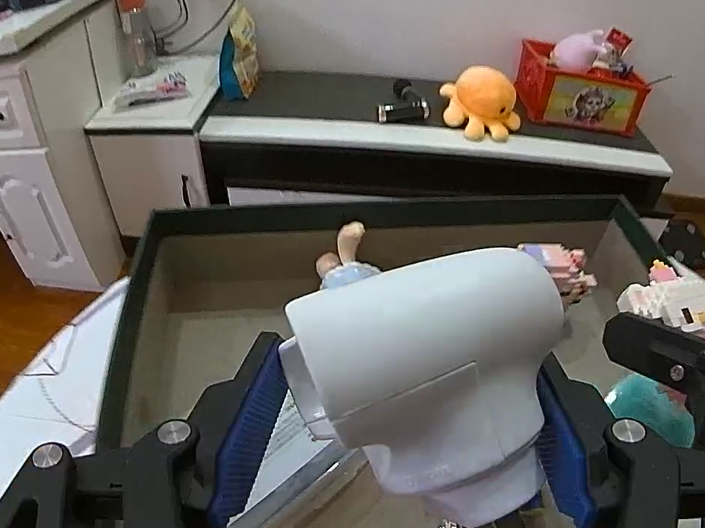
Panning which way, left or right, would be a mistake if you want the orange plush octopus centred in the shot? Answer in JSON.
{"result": "left"}
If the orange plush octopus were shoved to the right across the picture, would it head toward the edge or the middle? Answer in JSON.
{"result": "the edge"}
